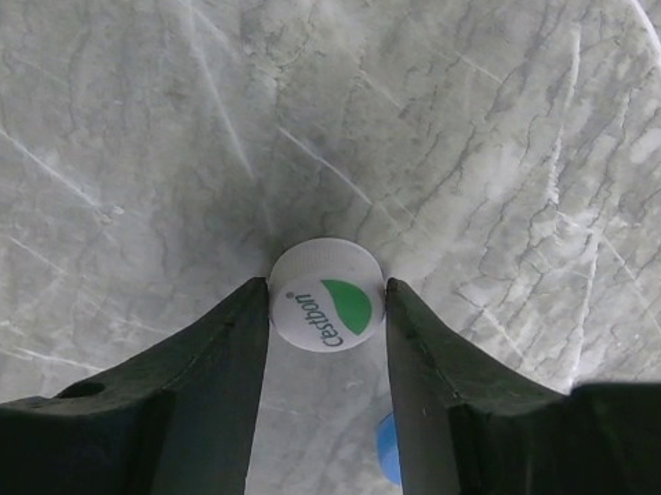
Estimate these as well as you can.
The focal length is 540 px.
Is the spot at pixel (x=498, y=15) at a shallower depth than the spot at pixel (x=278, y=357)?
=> yes
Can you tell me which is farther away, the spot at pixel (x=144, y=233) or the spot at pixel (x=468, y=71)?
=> the spot at pixel (x=144, y=233)
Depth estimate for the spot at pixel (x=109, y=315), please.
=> 15.8 centimeters
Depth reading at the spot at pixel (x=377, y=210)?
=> 14.3 centimeters
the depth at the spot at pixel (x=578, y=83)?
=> 12.5 centimeters
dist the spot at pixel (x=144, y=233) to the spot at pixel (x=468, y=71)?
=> 9.1 centimeters
